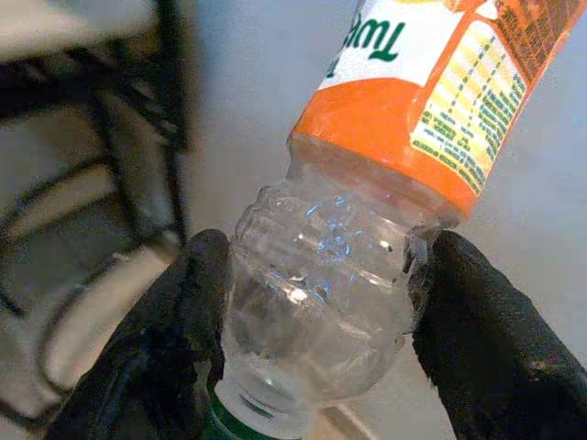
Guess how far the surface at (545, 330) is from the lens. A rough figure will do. about 6 cm
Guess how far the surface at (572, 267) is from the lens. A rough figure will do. about 27 cm
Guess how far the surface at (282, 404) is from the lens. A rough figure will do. about 9 cm
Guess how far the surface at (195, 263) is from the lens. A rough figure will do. about 8 cm
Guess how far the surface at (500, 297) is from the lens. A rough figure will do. about 7 cm
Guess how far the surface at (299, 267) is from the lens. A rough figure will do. about 8 cm
